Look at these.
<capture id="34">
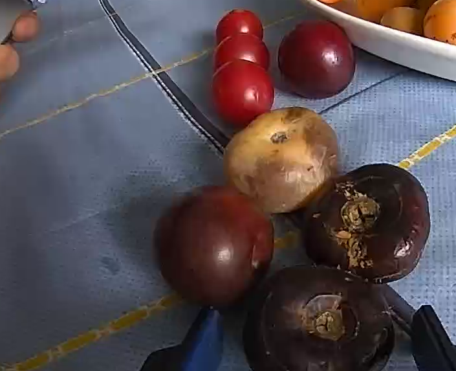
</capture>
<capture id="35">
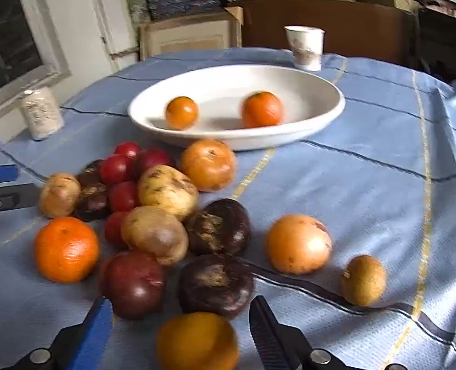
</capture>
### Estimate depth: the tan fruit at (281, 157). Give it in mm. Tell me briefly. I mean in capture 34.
140 mm, roughly.

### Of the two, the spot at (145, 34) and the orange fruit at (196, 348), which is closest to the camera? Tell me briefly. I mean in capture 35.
The nearer one is the orange fruit at (196, 348).

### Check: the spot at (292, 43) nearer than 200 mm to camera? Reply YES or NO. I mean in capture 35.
NO.

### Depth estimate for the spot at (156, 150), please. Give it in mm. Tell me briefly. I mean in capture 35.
That's 238 mm.

